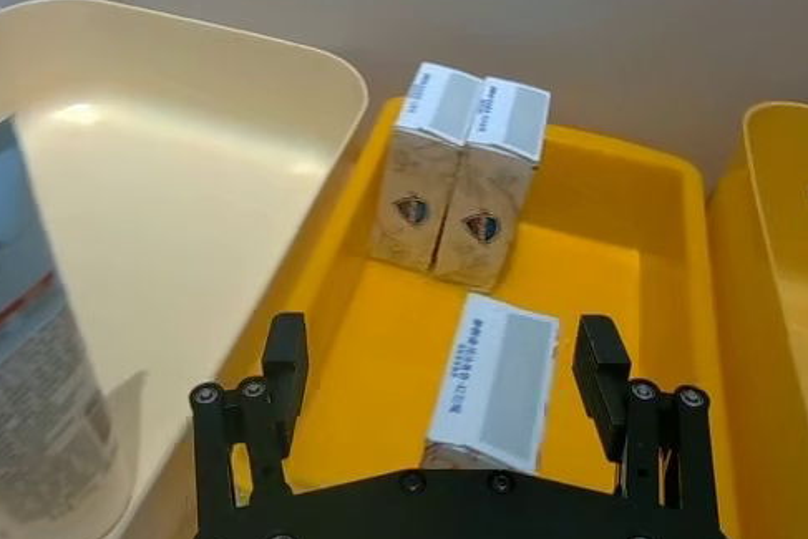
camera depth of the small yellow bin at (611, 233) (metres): 0.40
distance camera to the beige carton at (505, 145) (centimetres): 30
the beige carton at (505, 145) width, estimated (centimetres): 3
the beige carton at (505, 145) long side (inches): 4
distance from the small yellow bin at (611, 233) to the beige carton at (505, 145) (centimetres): 13
